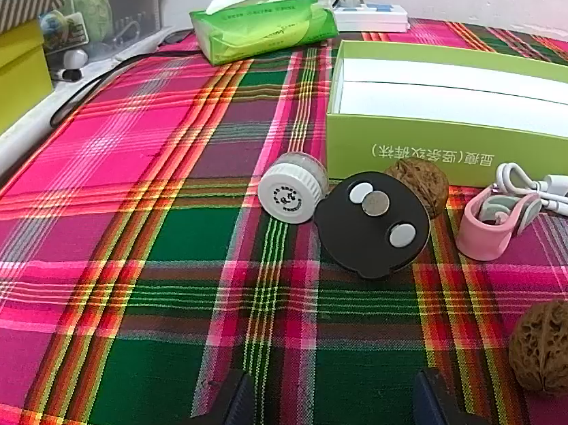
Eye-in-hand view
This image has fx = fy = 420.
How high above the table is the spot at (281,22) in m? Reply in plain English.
Its height is 0.032 meters.
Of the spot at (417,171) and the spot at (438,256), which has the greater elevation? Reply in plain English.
The spot at (417,171) is higher.
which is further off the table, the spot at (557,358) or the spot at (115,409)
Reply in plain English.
It's the spot at (557,358).
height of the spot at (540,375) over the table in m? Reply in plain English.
Its height is 0.016 meters.
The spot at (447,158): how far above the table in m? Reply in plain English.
Its height is 0.018 meters.
